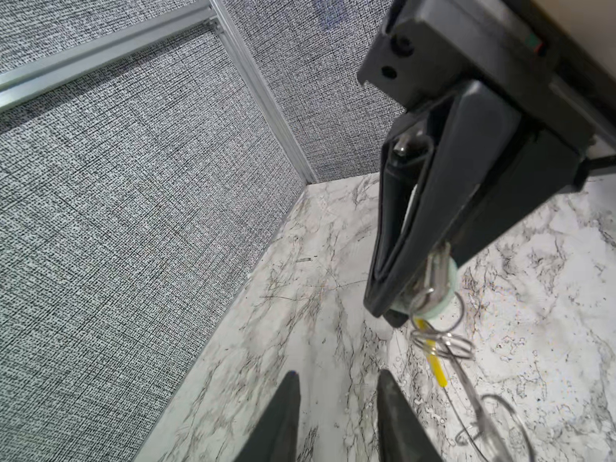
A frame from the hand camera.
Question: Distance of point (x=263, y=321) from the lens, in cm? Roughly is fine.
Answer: About 53 centimeters.

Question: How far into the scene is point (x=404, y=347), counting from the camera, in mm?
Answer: It's roughly 348 millimeters from the lens.

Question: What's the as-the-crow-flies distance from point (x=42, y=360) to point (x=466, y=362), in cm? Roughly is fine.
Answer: Just about 61 centimeters.

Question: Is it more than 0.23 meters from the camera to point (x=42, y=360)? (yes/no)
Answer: yes

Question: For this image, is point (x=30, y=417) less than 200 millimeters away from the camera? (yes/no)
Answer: no

